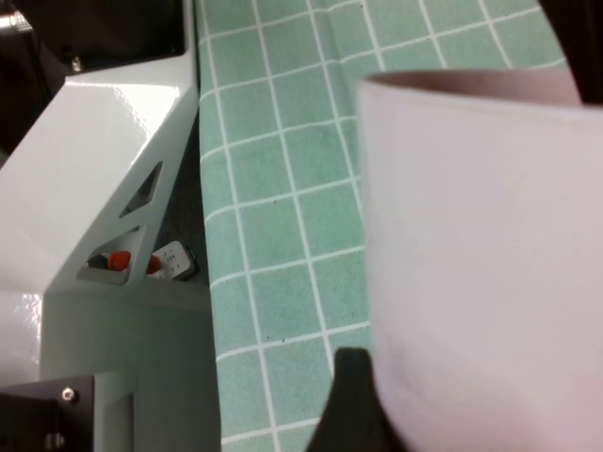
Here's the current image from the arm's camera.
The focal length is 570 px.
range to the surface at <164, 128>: 432 millimetres
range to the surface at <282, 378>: 336 millimetres
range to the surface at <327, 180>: 377 millimetres
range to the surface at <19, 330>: 471 millimetres
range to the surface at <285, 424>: 327 millimetres
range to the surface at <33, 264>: 475 millimetres
